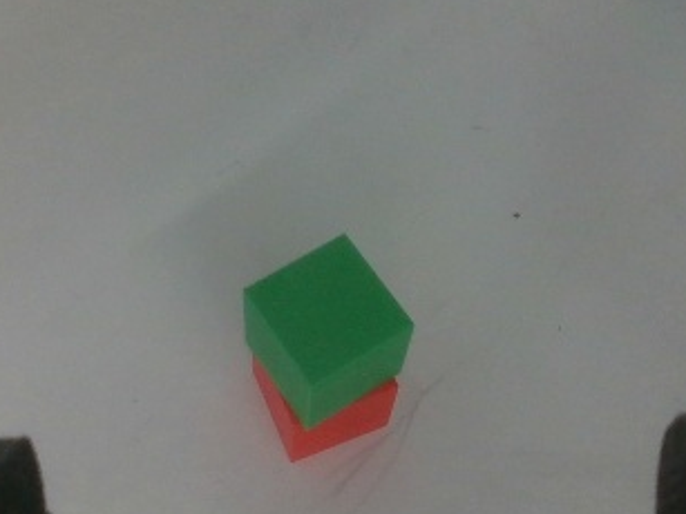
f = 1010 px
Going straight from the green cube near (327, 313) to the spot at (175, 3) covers 31.4 cm.
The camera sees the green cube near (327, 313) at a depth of 40.8 cm.
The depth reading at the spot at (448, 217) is 56.2 cm.
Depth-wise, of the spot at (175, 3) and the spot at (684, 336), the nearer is the spot at (684, 336).
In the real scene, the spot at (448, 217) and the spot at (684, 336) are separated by 13.8 cm, point to point.
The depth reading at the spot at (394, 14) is 64.3 cm.
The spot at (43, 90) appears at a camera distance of 60.0 cm.
